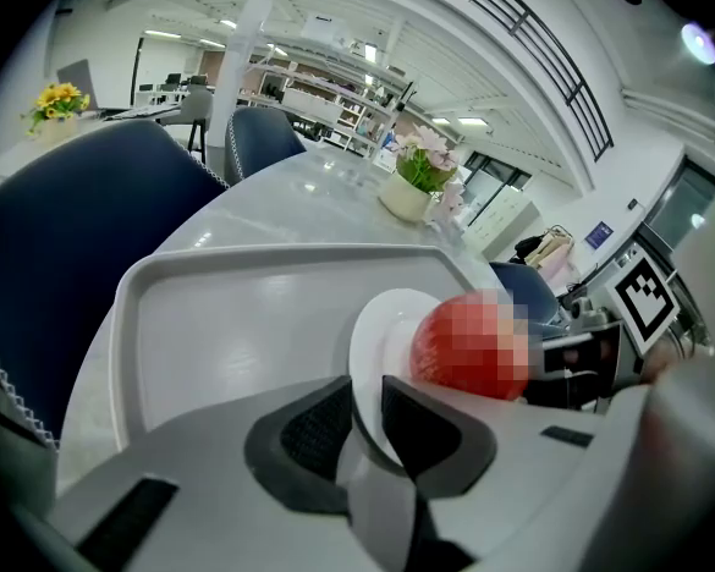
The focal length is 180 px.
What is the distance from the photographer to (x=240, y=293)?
0.425 ft

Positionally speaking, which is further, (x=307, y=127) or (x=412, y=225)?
(x=307, y=127)

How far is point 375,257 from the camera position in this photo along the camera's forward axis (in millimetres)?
228

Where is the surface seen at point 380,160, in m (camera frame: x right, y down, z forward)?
(0.550, -3.131, 4.074)

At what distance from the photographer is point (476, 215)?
367.9cm

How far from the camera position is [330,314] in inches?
5.96

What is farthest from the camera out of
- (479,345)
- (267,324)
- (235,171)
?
(235,171)

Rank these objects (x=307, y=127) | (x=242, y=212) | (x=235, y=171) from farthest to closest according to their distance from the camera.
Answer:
(x=307, y=127)
(x=235, y=171)
(x=242, y=212)

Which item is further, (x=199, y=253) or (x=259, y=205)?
(x=259, y=205)

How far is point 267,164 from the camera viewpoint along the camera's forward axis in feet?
1.262

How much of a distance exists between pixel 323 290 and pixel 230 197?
7.71 inches

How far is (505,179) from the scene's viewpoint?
344.5 cm

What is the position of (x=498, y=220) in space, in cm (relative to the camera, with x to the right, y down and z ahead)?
(278.0, -132.6, 300.6)

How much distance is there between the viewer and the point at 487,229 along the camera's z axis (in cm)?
322.6

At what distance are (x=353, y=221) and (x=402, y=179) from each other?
7.05 inches

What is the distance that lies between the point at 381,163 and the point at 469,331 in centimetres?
509.3

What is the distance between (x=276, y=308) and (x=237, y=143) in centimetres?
41.3

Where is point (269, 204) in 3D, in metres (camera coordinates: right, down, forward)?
(-0.124, -0.114, 0.235)

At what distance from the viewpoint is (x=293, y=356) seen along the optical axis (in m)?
0.118

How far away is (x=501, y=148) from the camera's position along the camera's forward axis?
323.8 cm

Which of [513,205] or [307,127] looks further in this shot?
[307,127]

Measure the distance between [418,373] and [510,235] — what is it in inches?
163.08
